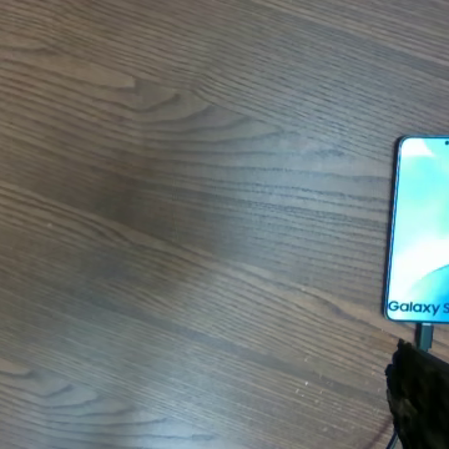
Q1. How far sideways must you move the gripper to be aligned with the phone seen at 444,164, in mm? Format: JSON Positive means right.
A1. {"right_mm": 223}

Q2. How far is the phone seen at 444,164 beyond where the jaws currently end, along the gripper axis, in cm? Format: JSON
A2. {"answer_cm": 24.7}

